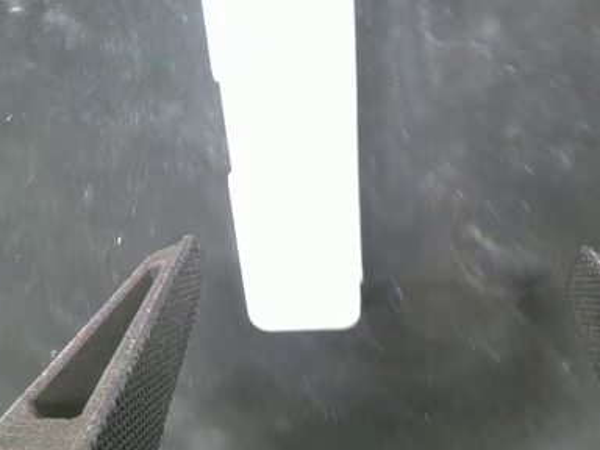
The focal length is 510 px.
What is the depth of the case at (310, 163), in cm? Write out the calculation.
Physical size ≈ 3.7 cm
Endpoints: (230, 166), (358, 162)
Size in pixels = sqrt((358 - 230)^2 + (166 - 162)^2) = 128 px
Distance from the camera = focal length * physical size / size in pixels = 510 * 3.7 / 128 = 14.7 cm
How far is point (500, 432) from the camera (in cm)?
19.9
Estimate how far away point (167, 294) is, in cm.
10.7
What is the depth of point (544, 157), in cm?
15.1
